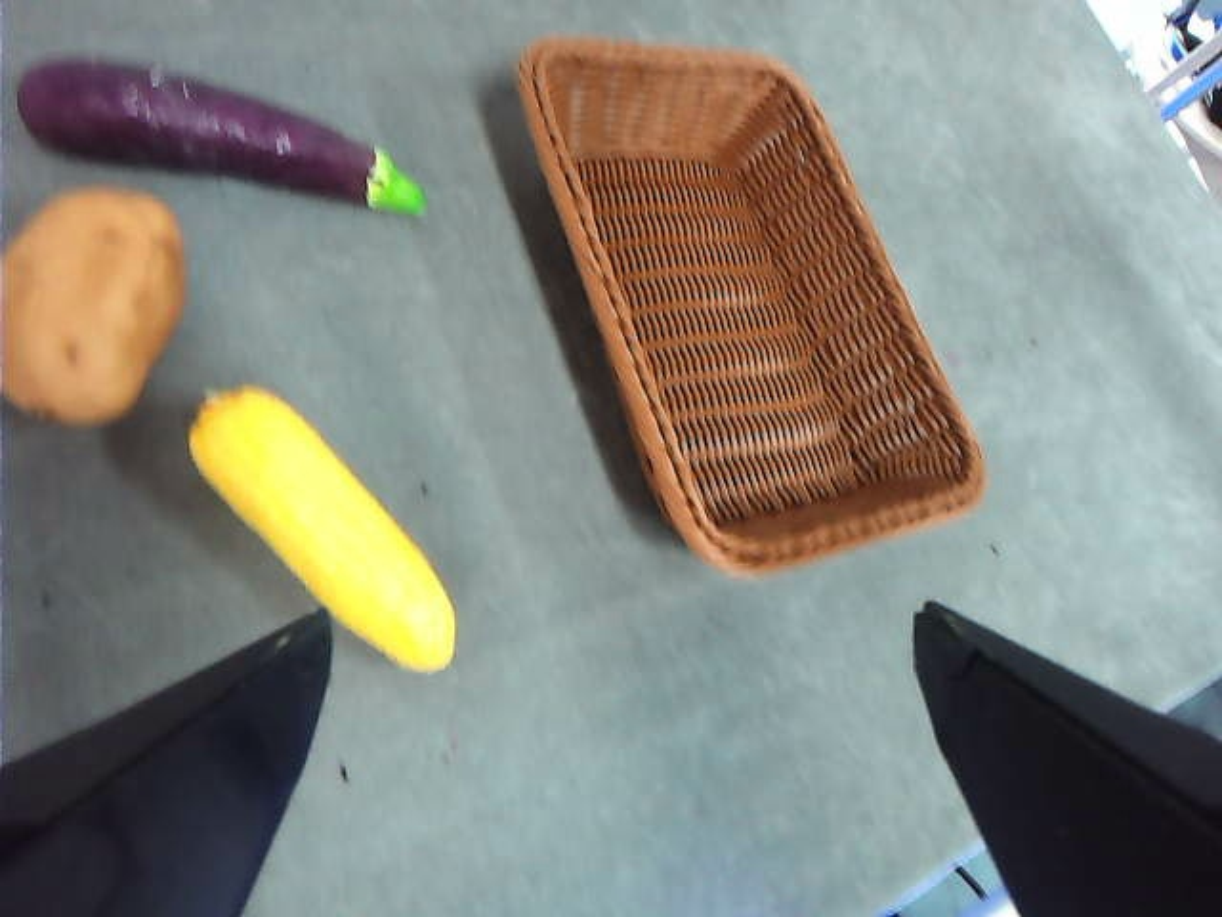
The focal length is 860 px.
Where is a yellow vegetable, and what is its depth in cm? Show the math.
Pixel: (264, 459)
Edges: (209, 400), (450, 658)
Size in the image = sqrt((450 - 209)**2 + (658 - 400)**2) = 353 px
Physical size ~ 13.7 cm
Distance = focal length * physical size / size in the image = 860 * 13.7 / 353 = 33.4 cm
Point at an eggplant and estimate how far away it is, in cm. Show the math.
Pixel: (121, 113)
Edges: (216, 172), (231, 91)
Size in the image = sqrt((231 - 216)**2 + (172 - 91)**2) = 82 px
Physical size ~ 3.6 cm
Distance = focal length * physical size / size in the image = 860 * 3.6 / 82 = 37.8 cm
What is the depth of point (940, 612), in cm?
12.6
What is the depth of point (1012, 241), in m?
0.673
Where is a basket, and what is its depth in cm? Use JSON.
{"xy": [799, 428], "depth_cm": 49.4}
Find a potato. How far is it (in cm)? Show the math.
Pixel: (96, 268)
Edges: (90, 423), (96, 188)
Size in the image = sqrt((96 - 90)**2 + (423 - 188)**2) = 235 px
Physical size ~ 9.1 cm
Distance = focal length * physical size / size in the image = 860 * 9.1 / 235 = 33.3 cm
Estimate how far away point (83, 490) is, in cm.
33.5
